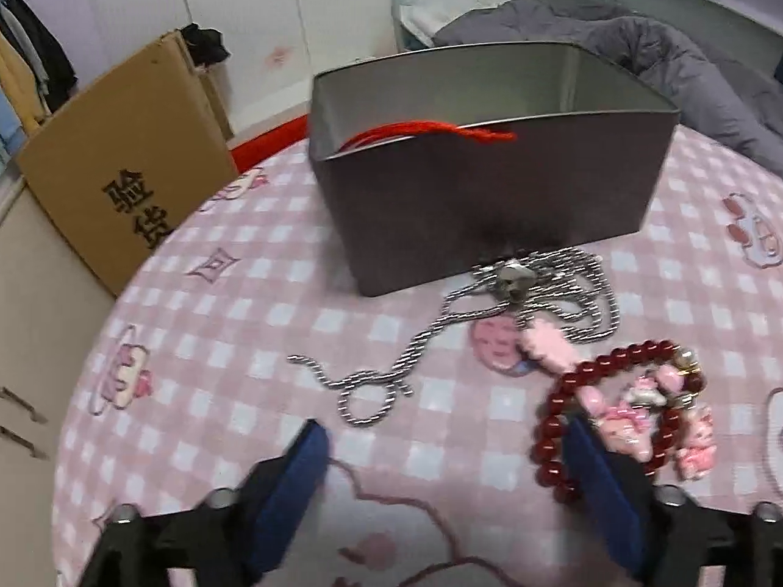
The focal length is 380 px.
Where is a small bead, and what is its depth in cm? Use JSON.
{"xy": [550, 471], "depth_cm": 10.9}
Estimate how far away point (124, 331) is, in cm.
15.5
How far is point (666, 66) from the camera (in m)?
0.673
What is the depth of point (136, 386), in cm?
13.6
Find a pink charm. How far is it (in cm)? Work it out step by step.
Pixel: (543, 342)
Edge pixels: (527, 328), (574, 367)
Apparent size = √((574 − 527)² + (367 − 328)²) = 61 px
Physical size ≈ 2.2 cm
Depth = focal length × physical size ÷ apparent size = 380 × 2.2 ÷ 61 = 13.7 cm
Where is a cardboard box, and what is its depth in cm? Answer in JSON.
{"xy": [157, 166], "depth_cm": 58.4}
